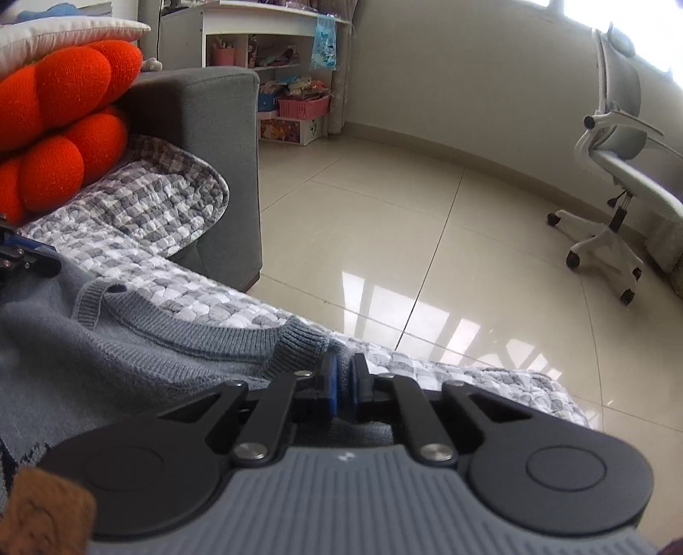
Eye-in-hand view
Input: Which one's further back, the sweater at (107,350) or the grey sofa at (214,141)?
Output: the grey sofa
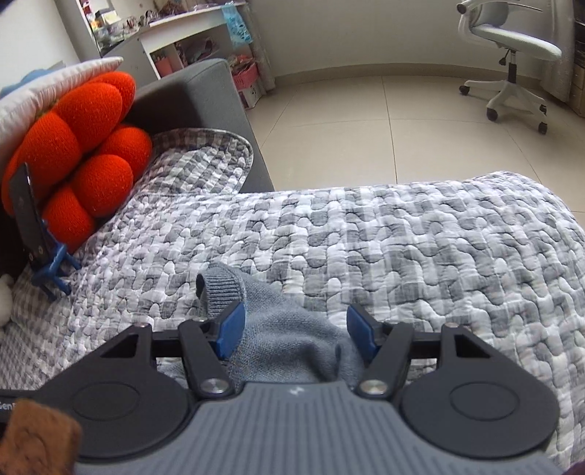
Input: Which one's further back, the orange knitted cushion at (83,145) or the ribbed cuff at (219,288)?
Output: the orange knitted cushion
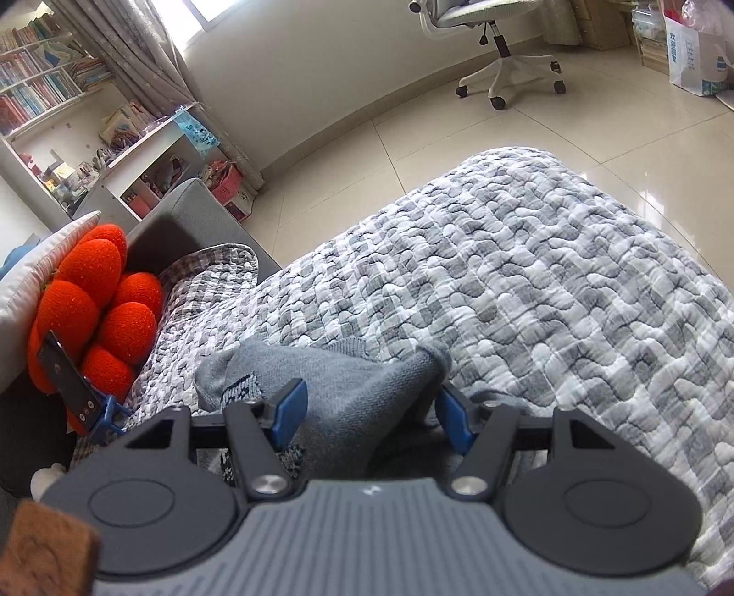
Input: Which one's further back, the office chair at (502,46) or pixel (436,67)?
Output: pixel (436,67)
